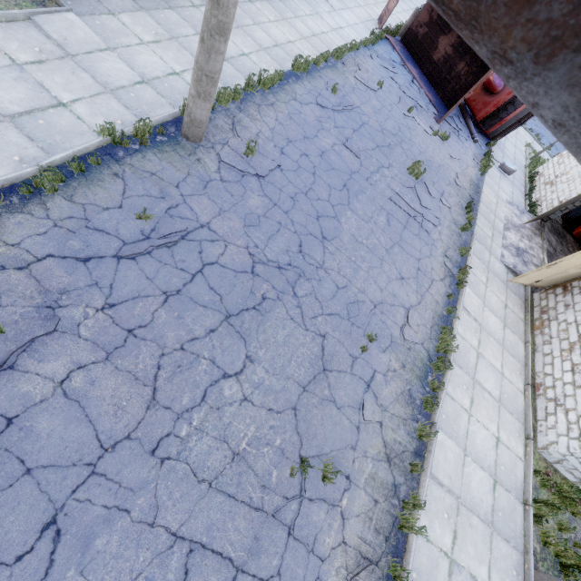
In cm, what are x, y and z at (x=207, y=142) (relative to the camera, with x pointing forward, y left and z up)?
(680, 194, 345)

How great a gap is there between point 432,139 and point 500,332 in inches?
365

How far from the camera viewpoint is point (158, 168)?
5891mm

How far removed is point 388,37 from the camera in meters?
16.2

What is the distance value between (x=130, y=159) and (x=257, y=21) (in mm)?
8565

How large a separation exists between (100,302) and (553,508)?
1082cm

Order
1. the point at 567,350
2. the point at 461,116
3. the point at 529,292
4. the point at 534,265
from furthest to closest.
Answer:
the point at 461,116, the point at 534,265, the point at 529,292, the point at 567,350

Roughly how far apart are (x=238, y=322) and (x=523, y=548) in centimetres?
781

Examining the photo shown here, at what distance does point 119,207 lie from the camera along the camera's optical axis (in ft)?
17.0

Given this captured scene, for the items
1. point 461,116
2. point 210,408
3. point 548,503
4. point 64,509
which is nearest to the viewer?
point 64,509

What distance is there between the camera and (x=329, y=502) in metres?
4.79

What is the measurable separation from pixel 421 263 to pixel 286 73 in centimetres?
774

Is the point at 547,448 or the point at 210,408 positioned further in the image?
the point at 547,448

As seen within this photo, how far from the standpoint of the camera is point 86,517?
3.45 metres

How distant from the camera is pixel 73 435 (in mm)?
3689

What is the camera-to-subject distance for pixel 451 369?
7.30 meters

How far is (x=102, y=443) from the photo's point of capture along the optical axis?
3781 mm

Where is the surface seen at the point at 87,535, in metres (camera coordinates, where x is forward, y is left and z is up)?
(3.39, 2.37, -2.86)

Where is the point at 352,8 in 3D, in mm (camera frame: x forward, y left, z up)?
(15742, -3370, 15275)

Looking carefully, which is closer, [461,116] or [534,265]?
[534,265]

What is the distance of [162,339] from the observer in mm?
4625

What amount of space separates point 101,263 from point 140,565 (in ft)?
13.4
